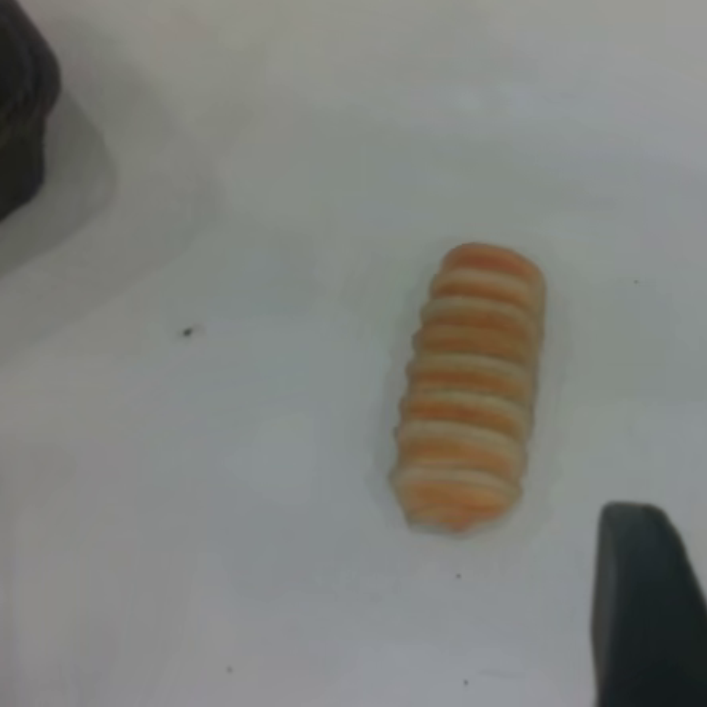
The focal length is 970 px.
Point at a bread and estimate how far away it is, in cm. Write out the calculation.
Location: (468, 400)
Edge pixels: (450, 530), (486, 246)
Size in the image = √((486 − 450)² + (530 − 246)²) = 286 px
True size ≈ 14.2 cm
Distance = focal length × true size / size in the image = 970 × 14.2 / 286 = 48.2 cm
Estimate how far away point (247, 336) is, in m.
0.508
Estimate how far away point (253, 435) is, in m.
0.484
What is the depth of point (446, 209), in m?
0.539
